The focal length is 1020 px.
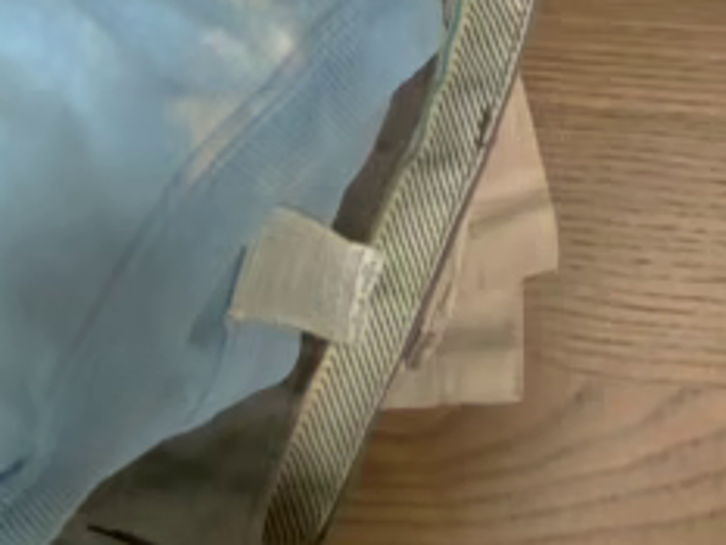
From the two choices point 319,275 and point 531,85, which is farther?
point 531,85

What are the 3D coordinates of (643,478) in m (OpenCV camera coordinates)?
(0.093, 0.068, 0.330)

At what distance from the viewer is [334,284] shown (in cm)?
25.6

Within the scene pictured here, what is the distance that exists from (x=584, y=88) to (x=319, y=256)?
0.133 meters

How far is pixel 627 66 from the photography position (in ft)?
1.084

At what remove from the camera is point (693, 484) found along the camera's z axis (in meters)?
0.329

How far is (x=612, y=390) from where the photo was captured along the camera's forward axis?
0.331 meters

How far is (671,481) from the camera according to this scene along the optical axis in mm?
329

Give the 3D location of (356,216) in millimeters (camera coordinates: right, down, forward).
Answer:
(-1, -15, 272)

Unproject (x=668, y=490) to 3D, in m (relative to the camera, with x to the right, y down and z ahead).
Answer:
(0.101, 0.072, 0.329)

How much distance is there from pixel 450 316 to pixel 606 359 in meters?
0.058

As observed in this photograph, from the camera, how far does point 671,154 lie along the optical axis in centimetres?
32.9

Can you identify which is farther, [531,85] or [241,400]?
[531,85]

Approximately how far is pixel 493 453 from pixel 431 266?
3.49 inches

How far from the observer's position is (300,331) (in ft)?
0.814

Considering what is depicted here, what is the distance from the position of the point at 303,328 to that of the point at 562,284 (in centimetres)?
11.7

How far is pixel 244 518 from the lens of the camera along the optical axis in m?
0.235

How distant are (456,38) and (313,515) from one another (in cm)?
13.1

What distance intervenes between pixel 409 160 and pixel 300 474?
0.088 meters

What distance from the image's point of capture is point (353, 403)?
0.274m
